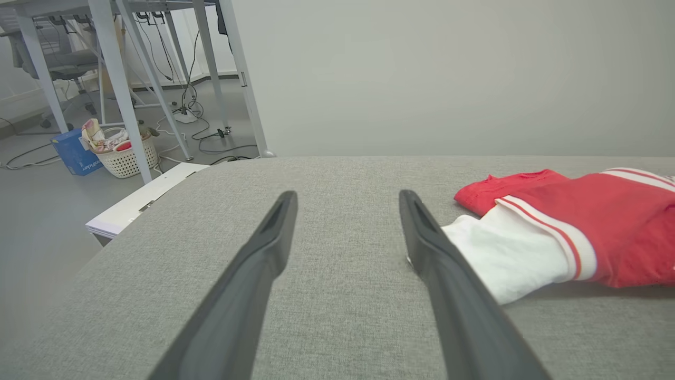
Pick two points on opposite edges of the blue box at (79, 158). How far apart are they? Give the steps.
Actual size ≈ 21.0 cm
Edge pixels: (64, 133), (88, 173)
Apparent size = √((88 - 64)² + (173 - 133)²) = 47 px
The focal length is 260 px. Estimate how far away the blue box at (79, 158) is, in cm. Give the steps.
Depth = focal length · actual size / apparent size = 260 · 21.0 / 47 = 116.2 cm
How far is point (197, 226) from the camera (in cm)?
29.9
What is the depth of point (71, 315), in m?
0.22
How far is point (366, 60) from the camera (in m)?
0.54
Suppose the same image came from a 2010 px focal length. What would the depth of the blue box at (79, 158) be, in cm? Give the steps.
Depth = focal length · actual size / apparent size = 2010 · 21.0 / 47 = 898.1 cm
